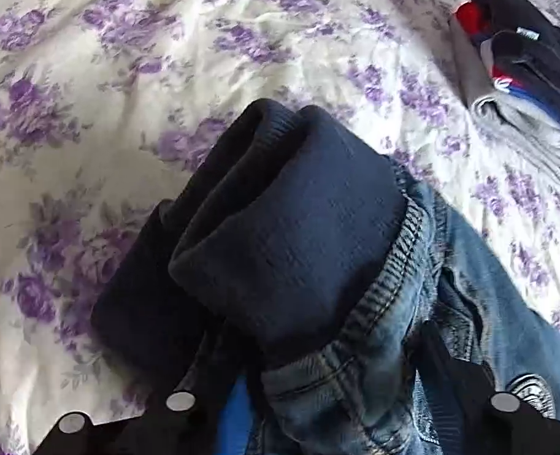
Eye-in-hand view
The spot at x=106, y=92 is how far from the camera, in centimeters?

18.1 centimeters

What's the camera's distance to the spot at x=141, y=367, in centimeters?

13.4 centimeters

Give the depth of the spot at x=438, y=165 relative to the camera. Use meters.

0.294 meters

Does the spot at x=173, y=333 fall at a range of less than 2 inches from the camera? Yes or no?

no

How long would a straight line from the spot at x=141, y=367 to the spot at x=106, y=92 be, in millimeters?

141 millimeters

